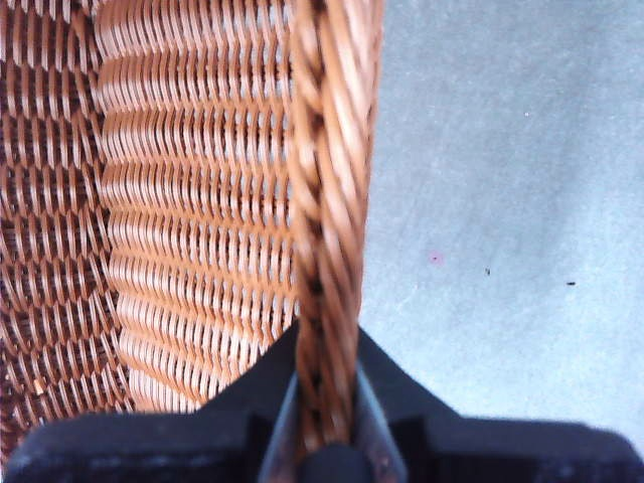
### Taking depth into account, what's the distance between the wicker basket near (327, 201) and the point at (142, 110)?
17.1 centimeters

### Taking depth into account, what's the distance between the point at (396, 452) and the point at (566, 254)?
29.6 centimeters

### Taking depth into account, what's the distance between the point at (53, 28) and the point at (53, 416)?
20.0 centimeters

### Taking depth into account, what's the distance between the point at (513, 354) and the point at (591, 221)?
10.6 centimeters

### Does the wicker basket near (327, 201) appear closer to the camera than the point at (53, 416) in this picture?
yes

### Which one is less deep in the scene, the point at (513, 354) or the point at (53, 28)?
the point at (53, 28)

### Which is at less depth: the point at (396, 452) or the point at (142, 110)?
the point at (396, 452)

